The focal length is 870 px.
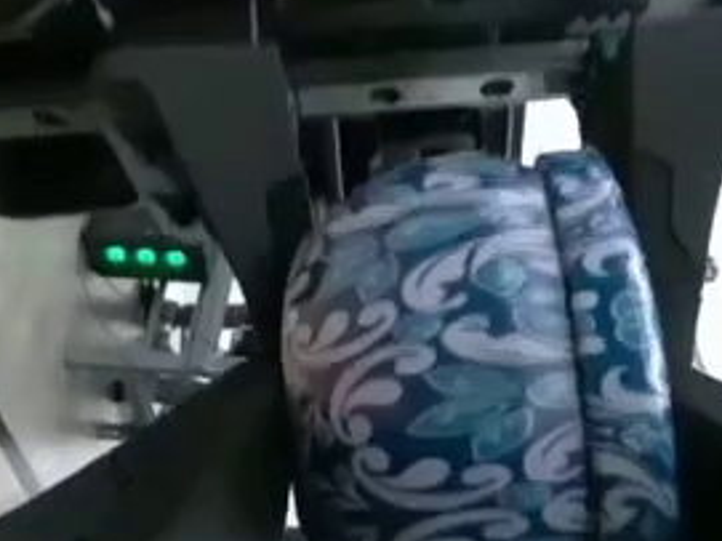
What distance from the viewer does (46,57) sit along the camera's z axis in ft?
0.481

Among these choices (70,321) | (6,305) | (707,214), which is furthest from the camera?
(70,321)

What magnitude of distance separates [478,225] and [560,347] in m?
0.017

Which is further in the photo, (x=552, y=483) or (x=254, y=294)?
(x=254, y=294)

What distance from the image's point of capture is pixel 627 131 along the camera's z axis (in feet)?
0.414

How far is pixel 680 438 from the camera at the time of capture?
89 mm

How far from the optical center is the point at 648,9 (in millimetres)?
145

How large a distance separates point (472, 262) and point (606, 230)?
1.5 centimetres

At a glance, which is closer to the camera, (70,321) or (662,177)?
(662,177)

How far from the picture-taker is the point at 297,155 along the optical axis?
0.405ft

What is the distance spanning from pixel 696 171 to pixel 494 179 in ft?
0.126

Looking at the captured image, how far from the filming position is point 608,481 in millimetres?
86

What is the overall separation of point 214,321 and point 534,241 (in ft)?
11.097

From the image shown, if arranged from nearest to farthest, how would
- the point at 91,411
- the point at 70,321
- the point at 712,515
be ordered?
the point at 712,515, the point at 70,321, the point at 91,411

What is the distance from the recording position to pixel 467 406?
8.8cm

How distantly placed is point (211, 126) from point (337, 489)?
57 mm

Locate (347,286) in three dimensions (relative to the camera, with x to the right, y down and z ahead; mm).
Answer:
(-1, 2, 97)

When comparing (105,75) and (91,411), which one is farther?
(91,411)

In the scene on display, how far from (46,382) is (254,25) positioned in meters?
3.236

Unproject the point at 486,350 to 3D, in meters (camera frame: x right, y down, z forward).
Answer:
(0.013, 0.008, 0.089)

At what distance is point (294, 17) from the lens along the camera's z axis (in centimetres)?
14.6

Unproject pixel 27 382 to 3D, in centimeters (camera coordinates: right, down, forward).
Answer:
(-112.9, 37.8, 299.5)

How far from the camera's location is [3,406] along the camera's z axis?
2.823 metres
